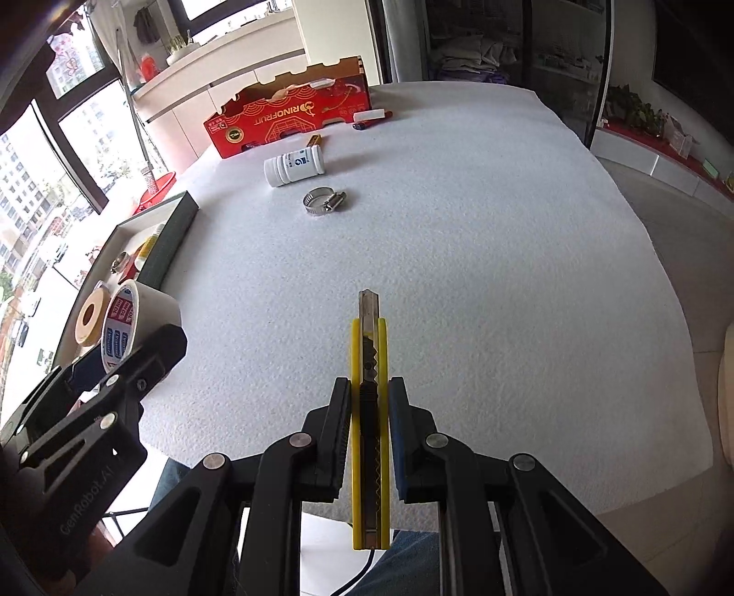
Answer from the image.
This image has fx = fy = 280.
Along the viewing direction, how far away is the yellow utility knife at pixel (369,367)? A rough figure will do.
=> 5 inches
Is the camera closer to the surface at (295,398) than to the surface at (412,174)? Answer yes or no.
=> yes
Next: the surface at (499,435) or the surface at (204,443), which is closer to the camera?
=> the surface at (499,435)
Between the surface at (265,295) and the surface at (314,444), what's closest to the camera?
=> the surface at (314,444)
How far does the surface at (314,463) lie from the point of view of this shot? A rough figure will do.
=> 3 inches
